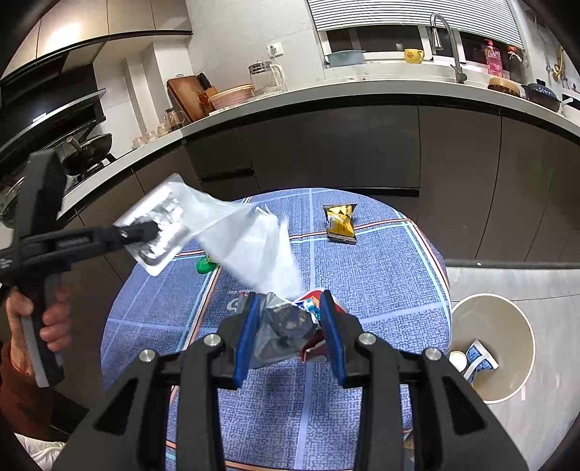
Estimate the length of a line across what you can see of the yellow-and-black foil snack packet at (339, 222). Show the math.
Real size ≈ 5.7 cm
Edges: (339, 205), (339, 242)
Size in the image = 242 - 205 = 37 px
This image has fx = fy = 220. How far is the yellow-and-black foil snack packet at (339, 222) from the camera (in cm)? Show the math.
Distance from the camera = focal length * real size / size in the image = 220 * 5.7 / 37 = 33.9 cm
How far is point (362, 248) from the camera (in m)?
0.309
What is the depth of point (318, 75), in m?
1.038
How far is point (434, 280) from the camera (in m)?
0.225
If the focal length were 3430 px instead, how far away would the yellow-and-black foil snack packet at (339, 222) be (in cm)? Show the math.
Distance from the camera = focal length * real size / size in the image = 3430 * 5.7 / 37 = 528.4 cm
